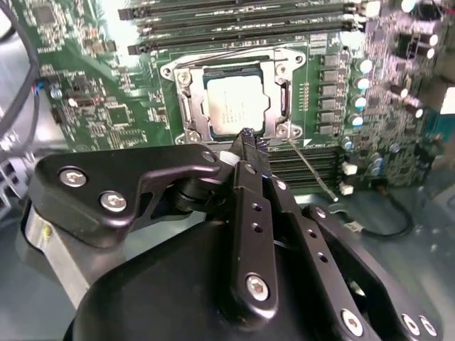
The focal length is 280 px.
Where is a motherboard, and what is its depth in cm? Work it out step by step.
Location: (337, 77)
Edges: (48, 97), (449, 97)
Size in pixels = 449 − 48 = 401 px
Actual size ≈ 28.3 cm
Distance from the camera = focal length × actual size / size in pixels = 280 × 28.3 / 401 = 19.8 cm
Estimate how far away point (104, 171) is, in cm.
7.9
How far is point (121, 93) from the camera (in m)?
0.212
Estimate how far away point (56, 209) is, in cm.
6.7
